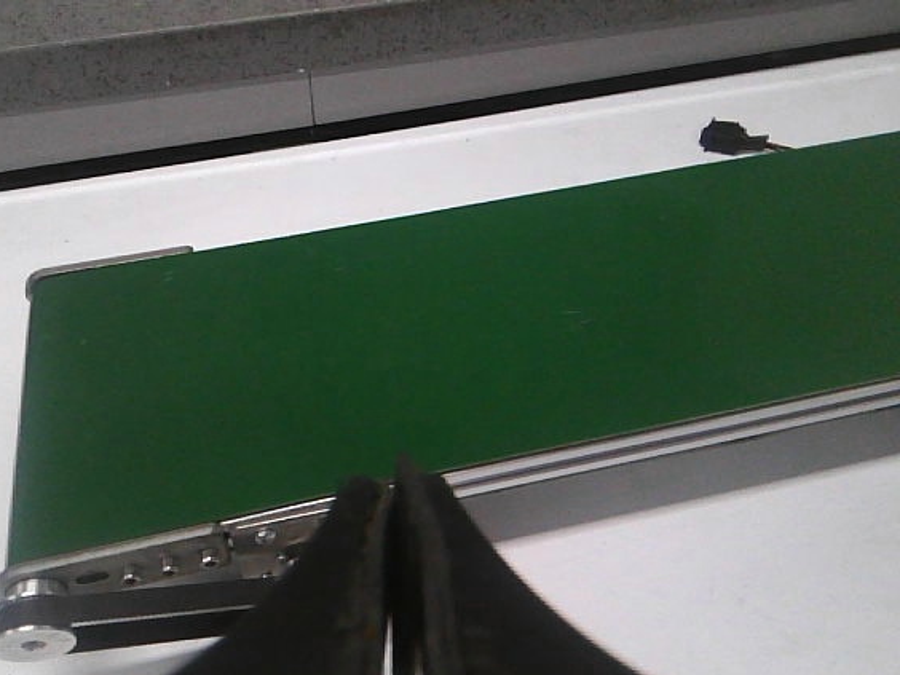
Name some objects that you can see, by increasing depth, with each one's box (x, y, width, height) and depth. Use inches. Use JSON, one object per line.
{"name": "green rectangular board", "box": [8, 134, 892, 429], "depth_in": 13.1}
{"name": "small black object", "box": [699, 118, 91, 38], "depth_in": 20.9}

